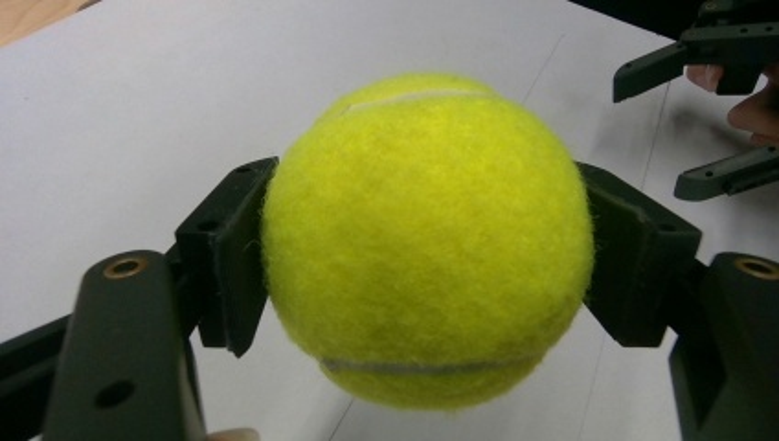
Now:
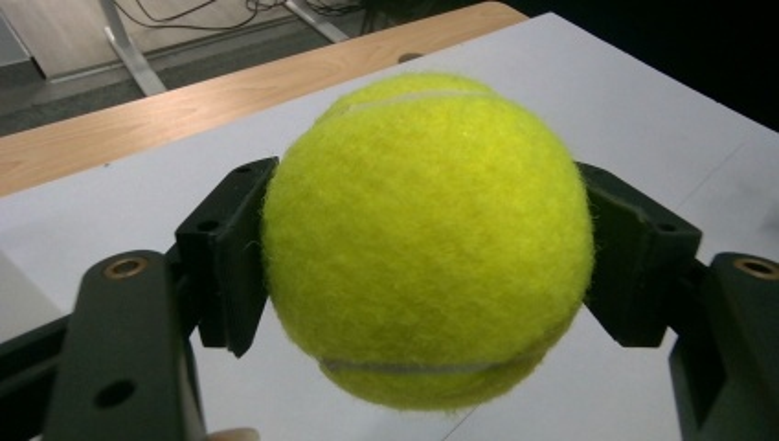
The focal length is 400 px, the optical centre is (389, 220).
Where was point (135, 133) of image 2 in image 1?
out of view
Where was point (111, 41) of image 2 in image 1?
out of view
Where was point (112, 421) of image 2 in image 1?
on the gripper
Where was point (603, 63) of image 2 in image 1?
out of view
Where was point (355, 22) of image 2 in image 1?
out of view
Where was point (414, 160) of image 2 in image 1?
moved
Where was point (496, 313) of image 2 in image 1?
moved
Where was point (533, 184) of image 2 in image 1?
moved
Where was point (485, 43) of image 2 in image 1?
out of view
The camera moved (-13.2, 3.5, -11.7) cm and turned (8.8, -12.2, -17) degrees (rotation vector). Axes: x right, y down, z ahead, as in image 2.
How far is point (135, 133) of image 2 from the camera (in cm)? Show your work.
Match in image 1: out of view, so can't triangulate
Depth ≈ 36.5 cm
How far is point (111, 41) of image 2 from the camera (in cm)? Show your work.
Match in image 1: out of view, so can't triangulate
Depth ≈ 157.9 cm
